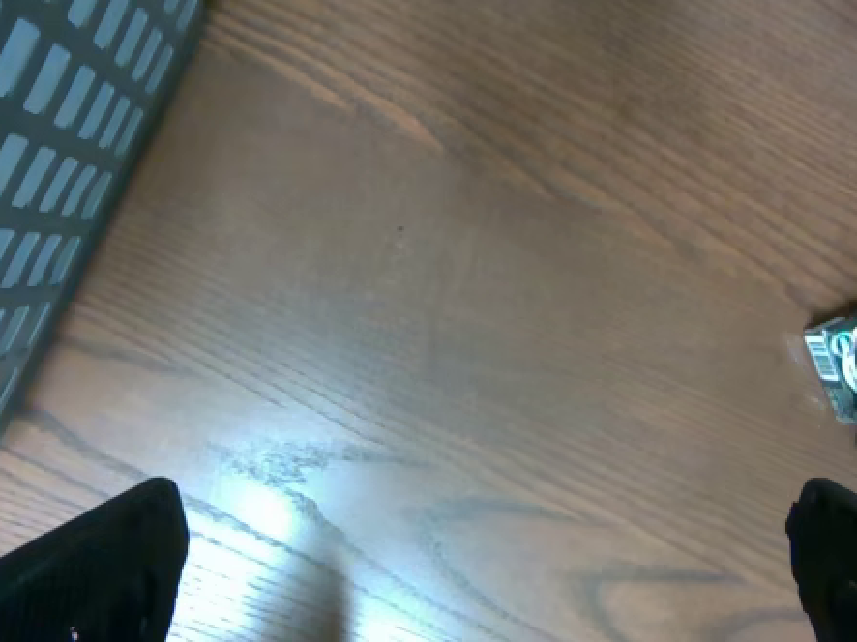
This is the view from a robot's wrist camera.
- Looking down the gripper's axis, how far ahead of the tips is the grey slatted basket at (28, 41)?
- 159 mm
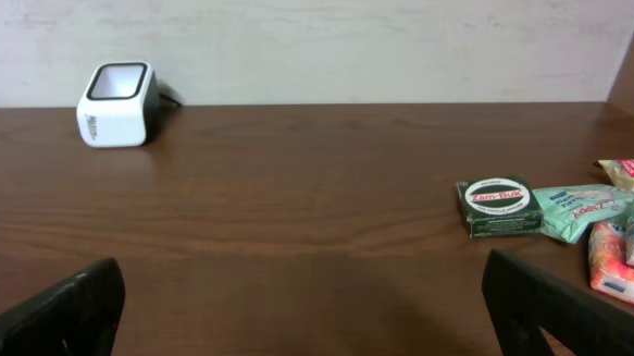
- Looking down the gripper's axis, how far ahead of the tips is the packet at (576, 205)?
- 219 mm
